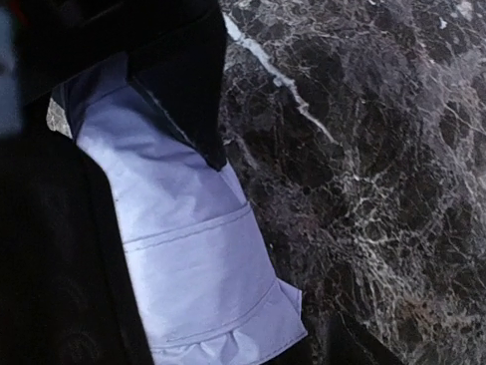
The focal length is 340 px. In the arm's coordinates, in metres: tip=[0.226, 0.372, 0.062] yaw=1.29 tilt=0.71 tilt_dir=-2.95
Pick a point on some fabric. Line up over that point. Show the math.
Fabric: pixel (218, 314)
Where the gripper would land: (214, 331)
Gap right in the image ~ 0.006 m
Gap up in the image ~ 0.009 m
Image right, in the arm's axes = (cos(yaw), sin(yaw)) = (cos(1.29), sin(1.29)) = (0.277, 0.961)
Image up, in the arm's axes = (-sin(yaw), cos(yaw)) = (-0.961, 0.277)
Move = gap right * image right + gap up * image up = 0.006 * (0.277, 0.961) + 0.009 * (-0.961, 0.277) = (-0.007, 0.008) m
Target = tip + move = (0.226, 0.372) + (-0.007, 0.008) = (0.219, 0.380) m
Distance to move = sqrt((-0.007)**2 + 0.008**2) = 0.011 m
Lined up before the move (within 0.02 m)? 0.011 < 0.02, so yes
